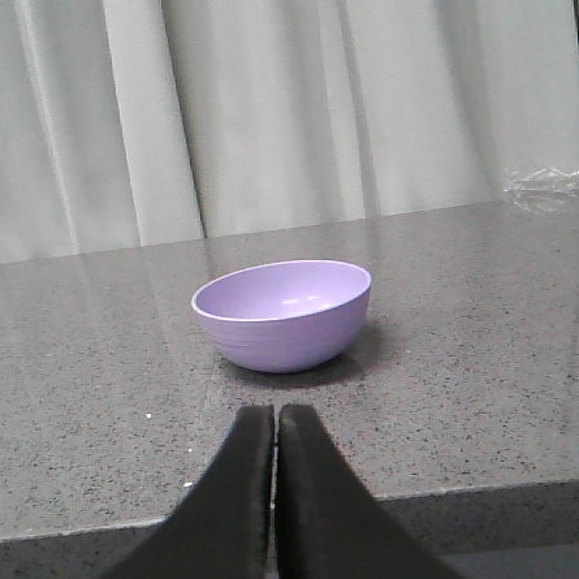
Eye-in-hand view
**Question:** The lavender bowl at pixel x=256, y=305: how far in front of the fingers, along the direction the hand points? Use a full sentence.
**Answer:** Along where the gripper points, the separation between its tips and the lavender bowl at pixel x=256, y=305 is 388 mm.

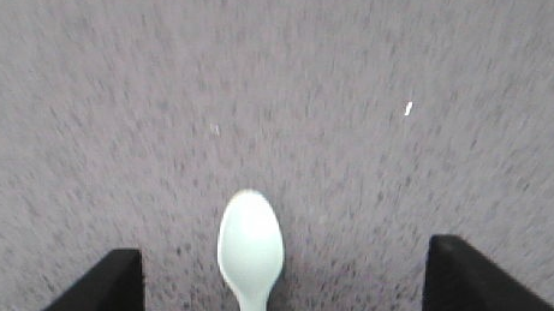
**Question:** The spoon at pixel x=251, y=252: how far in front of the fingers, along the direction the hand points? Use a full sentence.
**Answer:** Along where the gripper points, the separation between its tips and the spoon at pixel x=251, y=252 is 162 mm.

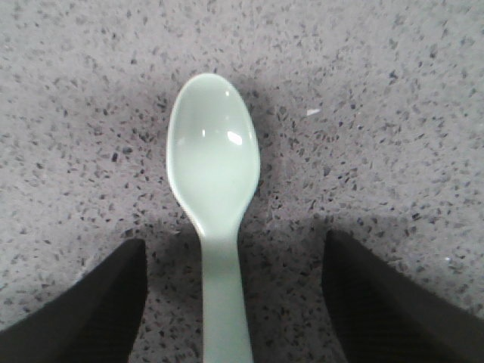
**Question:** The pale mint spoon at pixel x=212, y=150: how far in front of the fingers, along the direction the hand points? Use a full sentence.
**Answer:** Along where the gripper points, the separation between its tips and the pale mint spoon at pixel x=212, y=150 is 25 mm.

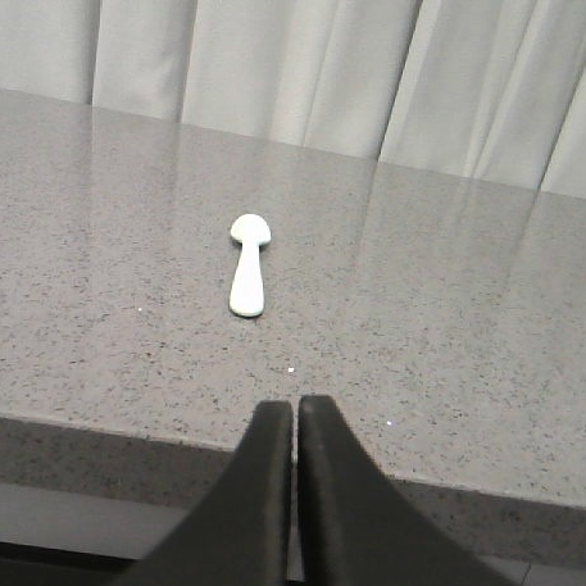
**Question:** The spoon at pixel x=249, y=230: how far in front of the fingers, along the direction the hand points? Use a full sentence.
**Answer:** Along where the gripper points, the separation between its tips and the spoon at pixel x=249, y=230 is 379 mm.

